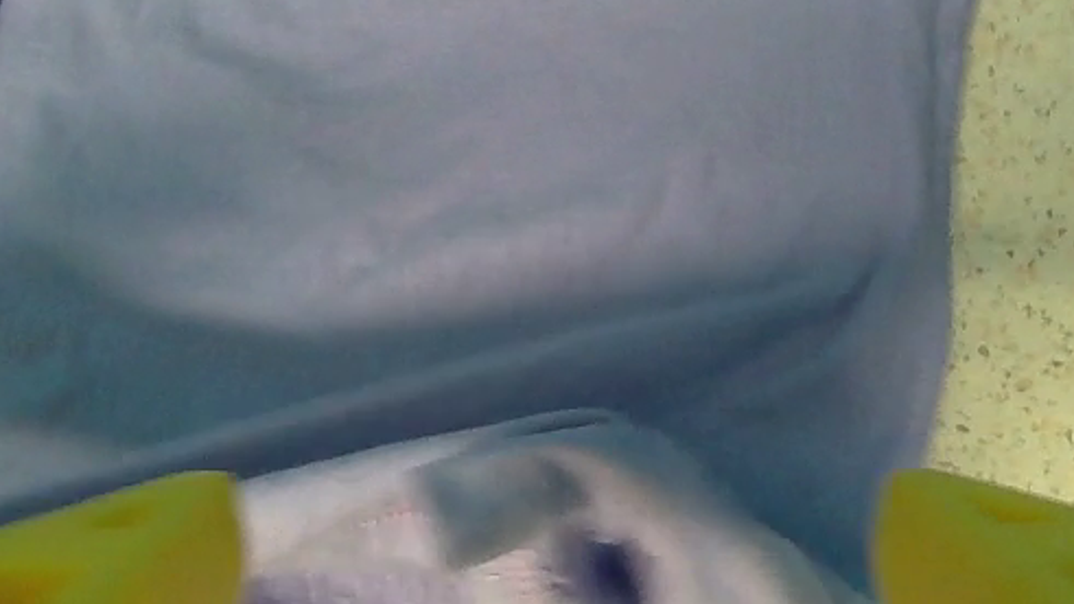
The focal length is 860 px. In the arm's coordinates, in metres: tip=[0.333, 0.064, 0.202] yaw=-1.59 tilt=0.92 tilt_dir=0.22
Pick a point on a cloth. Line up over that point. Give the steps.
Cloth: at (434, 47)
Going straight down, the gripper lands at: (733, 554)
Gap right in the picture ≈ -0.110 m
Gap up in the picture ≈ 0.202 m
Picture right, in the arm's axes = (cos(yaw), sin(yaw)) = (cos(-1.59), sin(-1.59)) = (-0.019, -1.000)
Picture up, in the arm's axes = (-sin(yaw), cos(yaw)) = (1.000, -0.019)
Move = gap right · picture right + gap up · picture up = -0.110 · (-0.019, -1.000) + 0.202 · (1.000, -0.019) = (0.204, 0.106) m
Goal = tip + move = (0.333, 0.064) + (0.204, 0.106) = (0.537, 0.170) m
Distance to move = √(0.204² + 0.106²) = 0.230 m
Lined up to begin with (within 0.02 m)? 0.230 ≥ 0.02, so no
